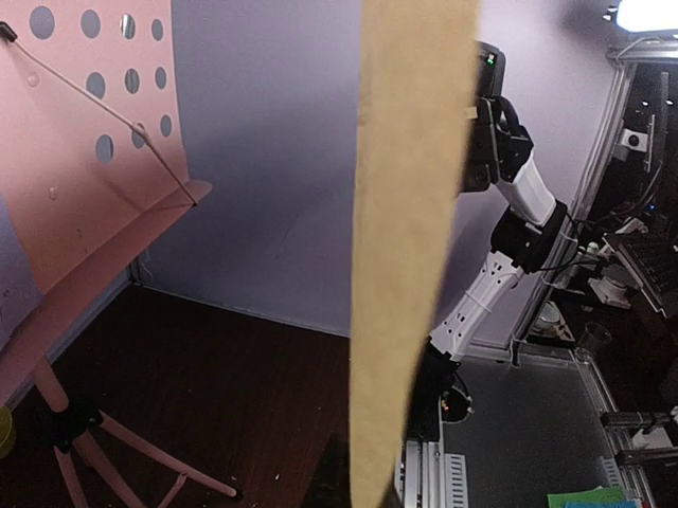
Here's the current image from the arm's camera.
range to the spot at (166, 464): 0.307 meters
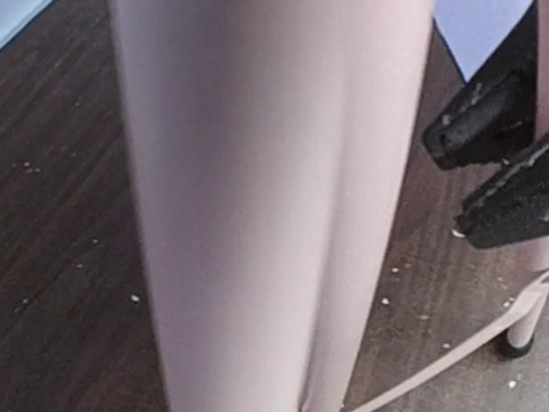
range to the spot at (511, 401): 0.270 meters
